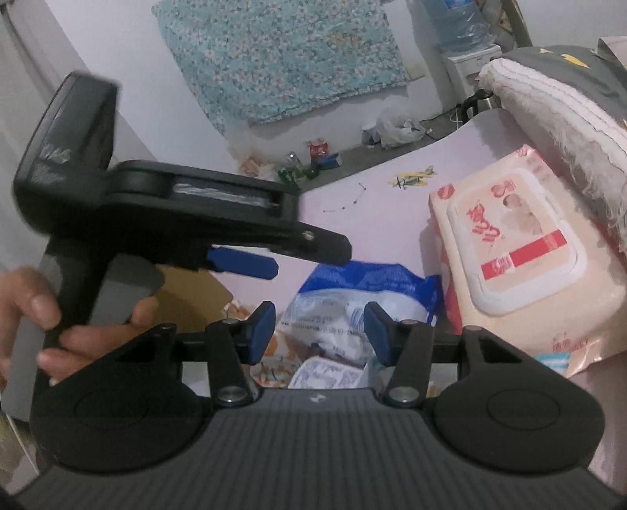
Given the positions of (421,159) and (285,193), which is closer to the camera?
(285,193)

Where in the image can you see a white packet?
(324,376)

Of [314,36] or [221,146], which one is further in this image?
[221,146]

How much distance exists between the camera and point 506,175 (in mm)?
213

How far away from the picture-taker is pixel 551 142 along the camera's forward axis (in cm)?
18.7

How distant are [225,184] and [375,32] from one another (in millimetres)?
1644

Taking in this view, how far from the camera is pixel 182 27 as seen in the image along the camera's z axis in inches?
53.84

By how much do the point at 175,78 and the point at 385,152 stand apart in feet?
4.817

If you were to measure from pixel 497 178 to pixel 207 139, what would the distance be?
6.490 feet

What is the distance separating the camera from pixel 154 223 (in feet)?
0.350

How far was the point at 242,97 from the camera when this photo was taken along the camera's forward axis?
5.496ft

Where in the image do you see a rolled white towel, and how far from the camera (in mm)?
(548, 101), 182 mm

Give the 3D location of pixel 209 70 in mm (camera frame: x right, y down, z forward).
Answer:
(-708, -1129, 1570)

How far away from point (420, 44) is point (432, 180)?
137.8 cm

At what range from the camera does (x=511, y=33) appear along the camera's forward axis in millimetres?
896

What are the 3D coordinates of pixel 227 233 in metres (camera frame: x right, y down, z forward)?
(-0.038, -0.005, 0.118)

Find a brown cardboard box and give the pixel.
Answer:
(196, 297)

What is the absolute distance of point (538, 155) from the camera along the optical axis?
7.81 inches

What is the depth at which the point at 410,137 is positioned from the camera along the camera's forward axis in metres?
1.431

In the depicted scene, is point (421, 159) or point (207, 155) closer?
point (421, 159)
